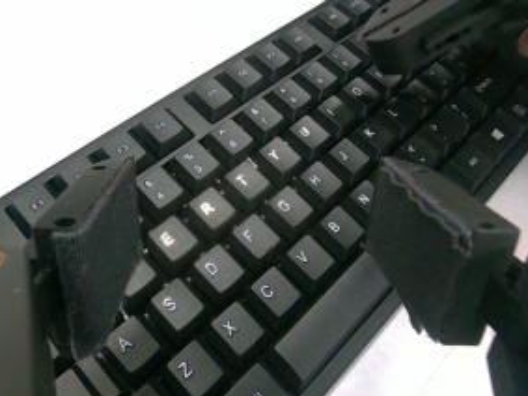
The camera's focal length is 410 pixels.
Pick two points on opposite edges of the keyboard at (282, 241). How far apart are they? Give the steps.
Physical size: about 13.0 cm
Opposite edges: (186, 84), (353, 357)
Size in pixels = sqrt((353 - 186)^2 + (357 - 84)^2) = 320 px
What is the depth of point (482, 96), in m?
0.197
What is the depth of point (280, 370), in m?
0.133
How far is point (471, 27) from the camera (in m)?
0.155
